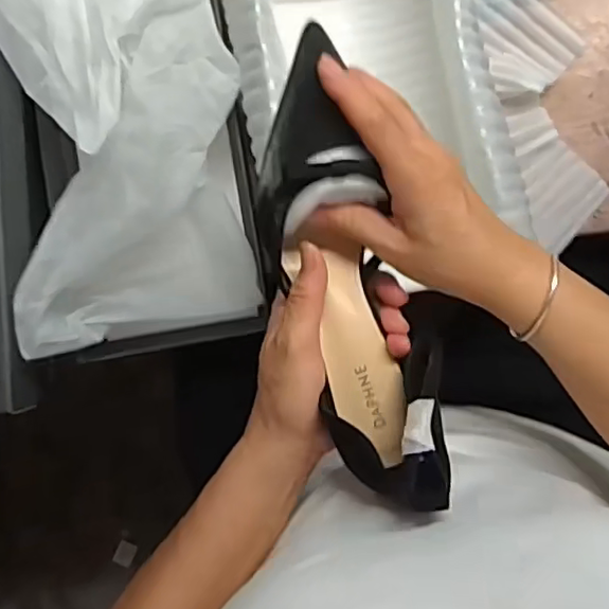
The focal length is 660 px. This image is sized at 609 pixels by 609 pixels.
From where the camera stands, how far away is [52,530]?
120.4 centimetres

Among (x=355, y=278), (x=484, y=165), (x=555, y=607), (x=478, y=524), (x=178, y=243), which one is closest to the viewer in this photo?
(x=555, y=607)

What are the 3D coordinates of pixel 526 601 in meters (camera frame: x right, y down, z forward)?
(0.092, 0.121, 0.272)

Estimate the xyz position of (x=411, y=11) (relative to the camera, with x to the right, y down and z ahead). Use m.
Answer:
(0.094, -0.257, 0.555)

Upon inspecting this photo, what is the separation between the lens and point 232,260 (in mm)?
541

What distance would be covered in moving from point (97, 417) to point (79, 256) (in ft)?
2.371

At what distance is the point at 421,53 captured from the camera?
557 millimetres

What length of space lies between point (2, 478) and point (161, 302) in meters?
0.858

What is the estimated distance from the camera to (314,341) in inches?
14.64

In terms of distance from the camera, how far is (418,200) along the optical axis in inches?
13.57

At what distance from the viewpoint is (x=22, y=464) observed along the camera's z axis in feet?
3.938

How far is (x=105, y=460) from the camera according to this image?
1.159 metres

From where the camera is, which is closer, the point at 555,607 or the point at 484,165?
the point at 555,607

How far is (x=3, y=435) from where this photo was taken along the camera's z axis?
120.0 cm

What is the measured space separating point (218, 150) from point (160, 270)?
11.0cm

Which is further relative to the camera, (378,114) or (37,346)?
(37,346)

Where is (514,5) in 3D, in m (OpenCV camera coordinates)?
(0.180, -0.257, 0.539)

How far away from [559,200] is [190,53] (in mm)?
327

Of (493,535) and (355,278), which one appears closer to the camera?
(493,535)

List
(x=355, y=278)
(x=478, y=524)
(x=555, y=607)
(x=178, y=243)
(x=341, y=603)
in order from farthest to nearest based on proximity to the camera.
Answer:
(x=178, y=243), (x=355, y=278), (x=478, y=524), (x=341, y=603), (x=555, y=607)

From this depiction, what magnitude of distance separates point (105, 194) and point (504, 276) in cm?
29.9

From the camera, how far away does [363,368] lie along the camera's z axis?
0.380 metres

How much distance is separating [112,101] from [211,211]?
0.119m
